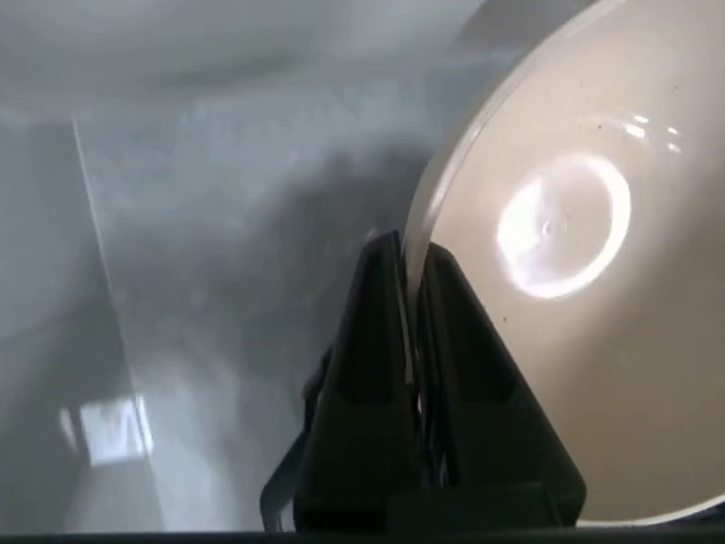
What depth would a depth sensor at the camera report for the point at (660, 461)? In centimeters, please. Answer: 16cm.
Depth estimate for the point at (139, 307), please. In centimeters, please. Answer: 68cm.
Give the depth of the point at (413, 98) relative to the camera. In centimeters, please. Answer: 67cm.
Could you tell me how far apart the point at (210, 401) and the point at (660, 461) really are? In centimeters, please. Answer: 64cm.
